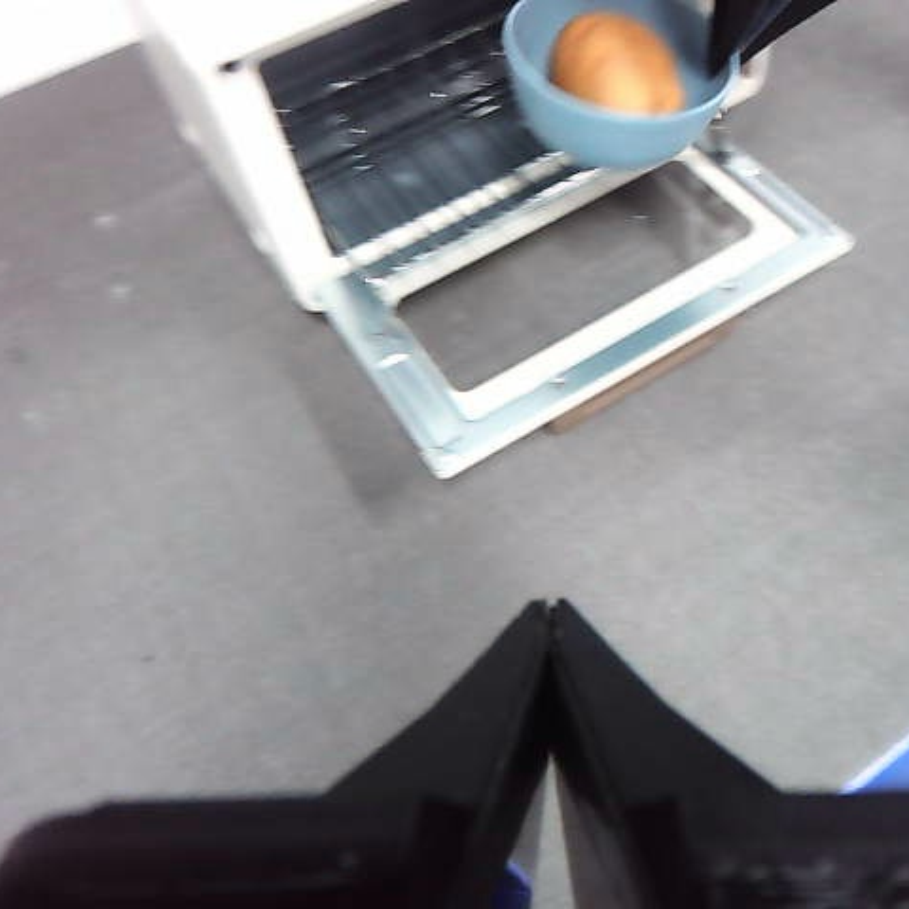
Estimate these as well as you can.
Counting only the direction the gripper points, the bowl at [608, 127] is ahead of the jaw tips by 349 mm.
The arm brings its fingertips to the potato by translating the gripper 31 mm right, 104 mm up and 372 mm forward.
From the wrist cam's viewpoint, getting the tool on the bowl means going up.
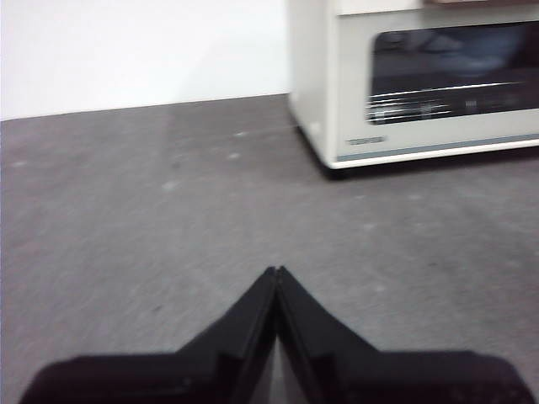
Counting only the direction the gripper points, the oven at [421, 85] is ahead of the jaw tips by 284 mm.
From the wrist cam's viewpoint, getting the tool on the oven at [421, 85] means going up.
